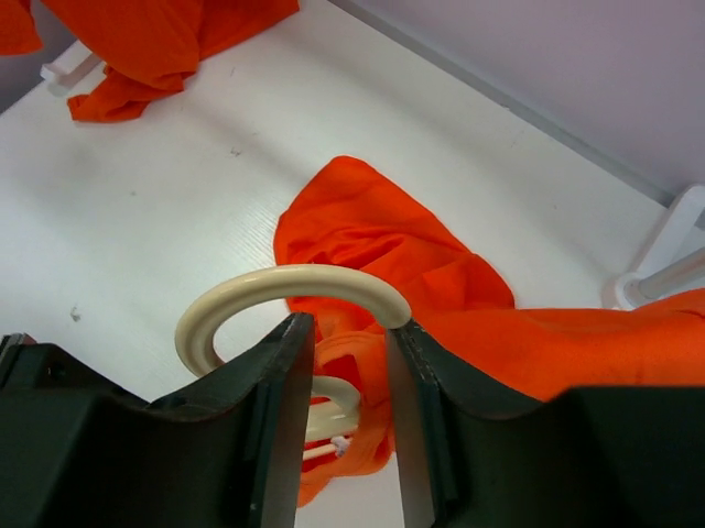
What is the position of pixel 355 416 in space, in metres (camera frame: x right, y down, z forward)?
(0.002, 0.058, 0.162)

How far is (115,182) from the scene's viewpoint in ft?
1.798

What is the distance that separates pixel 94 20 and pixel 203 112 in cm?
15.9

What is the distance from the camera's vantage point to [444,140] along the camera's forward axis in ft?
1.916

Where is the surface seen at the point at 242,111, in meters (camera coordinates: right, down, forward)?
(-0.144, -0.205, 0.587)

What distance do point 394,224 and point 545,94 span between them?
0.953 feet

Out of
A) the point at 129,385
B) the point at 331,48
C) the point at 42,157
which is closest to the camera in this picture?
the point at 129,385

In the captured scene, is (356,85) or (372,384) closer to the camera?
(372,384)

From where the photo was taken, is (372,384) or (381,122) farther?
(381,122)

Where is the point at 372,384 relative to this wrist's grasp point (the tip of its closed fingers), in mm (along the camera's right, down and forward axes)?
(9, 23, 7)

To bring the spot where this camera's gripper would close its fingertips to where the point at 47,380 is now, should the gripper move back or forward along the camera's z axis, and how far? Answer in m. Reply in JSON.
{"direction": "forward", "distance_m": 0.024}

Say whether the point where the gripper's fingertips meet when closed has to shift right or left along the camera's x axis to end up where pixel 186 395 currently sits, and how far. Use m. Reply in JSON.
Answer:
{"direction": "left", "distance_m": 0.029}

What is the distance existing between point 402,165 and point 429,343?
19.15 inches

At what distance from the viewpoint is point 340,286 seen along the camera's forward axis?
10.8 centimetres

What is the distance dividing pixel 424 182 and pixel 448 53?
0.215 m

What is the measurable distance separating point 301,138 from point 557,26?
33.7 cm

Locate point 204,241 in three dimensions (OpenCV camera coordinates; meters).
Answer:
(-0.176, -0.026, 0.527)

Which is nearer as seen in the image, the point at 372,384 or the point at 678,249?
the point at 372,384

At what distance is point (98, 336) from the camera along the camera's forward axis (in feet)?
1.595

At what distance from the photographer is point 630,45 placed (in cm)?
47.4

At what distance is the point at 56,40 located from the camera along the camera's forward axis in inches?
24.16

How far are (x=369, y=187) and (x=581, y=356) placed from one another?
39.7cm

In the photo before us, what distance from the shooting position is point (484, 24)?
1.846 ft

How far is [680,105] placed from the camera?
48.9cm

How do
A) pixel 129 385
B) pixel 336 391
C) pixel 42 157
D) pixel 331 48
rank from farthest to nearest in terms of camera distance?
pixel 331 48 → pixel 42 157 → pixel 129 385 → pixel 336 391

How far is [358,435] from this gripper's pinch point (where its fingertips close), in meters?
0.052

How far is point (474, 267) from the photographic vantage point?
48.8cm
